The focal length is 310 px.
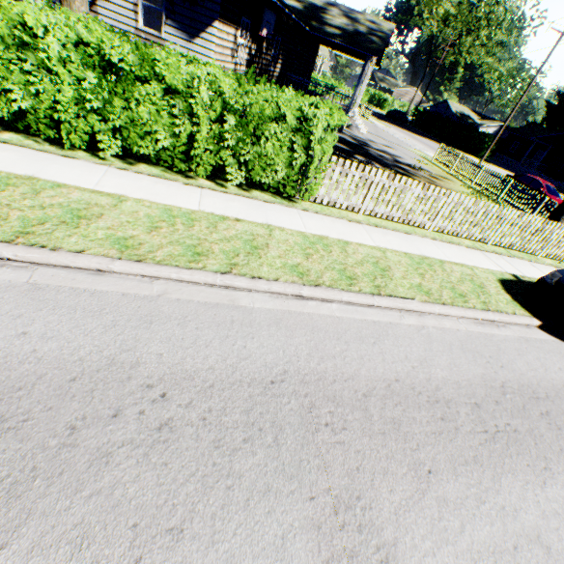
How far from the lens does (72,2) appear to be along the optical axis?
9.28 metres

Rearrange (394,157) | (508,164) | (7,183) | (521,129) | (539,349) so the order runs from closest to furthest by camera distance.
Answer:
(7,183) → (539,349) → (394,157) → (521,129) → (508,164)

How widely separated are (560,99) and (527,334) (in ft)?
244

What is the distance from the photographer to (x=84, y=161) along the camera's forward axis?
6.22m

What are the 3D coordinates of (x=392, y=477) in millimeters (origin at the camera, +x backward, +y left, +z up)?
(-2943, -1088, -1919)

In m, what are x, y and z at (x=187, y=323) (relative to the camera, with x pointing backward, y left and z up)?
(-3.81, 1.14, -0.51)

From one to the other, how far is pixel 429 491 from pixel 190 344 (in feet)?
9.50

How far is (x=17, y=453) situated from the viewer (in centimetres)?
232

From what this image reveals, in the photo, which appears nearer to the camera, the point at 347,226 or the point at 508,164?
the point at 347,226

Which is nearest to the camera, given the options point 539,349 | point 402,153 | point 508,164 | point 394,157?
point 539,349

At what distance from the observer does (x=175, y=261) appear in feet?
14.9

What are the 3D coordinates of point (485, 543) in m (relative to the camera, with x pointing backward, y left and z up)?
(-2.69, -1.85, -2.38)

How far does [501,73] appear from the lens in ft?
245

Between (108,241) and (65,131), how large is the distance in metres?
3.44

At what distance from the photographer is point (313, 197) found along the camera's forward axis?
826 centimetres

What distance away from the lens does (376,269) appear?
6.17 meters

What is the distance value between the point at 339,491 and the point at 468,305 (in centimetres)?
491

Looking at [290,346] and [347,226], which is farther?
[347,226]

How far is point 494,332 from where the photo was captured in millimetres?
5788

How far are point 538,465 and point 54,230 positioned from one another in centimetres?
684

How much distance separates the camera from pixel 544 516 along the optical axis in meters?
3.05

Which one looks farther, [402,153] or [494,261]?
[402,153]

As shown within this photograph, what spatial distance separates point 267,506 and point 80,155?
7327 mm
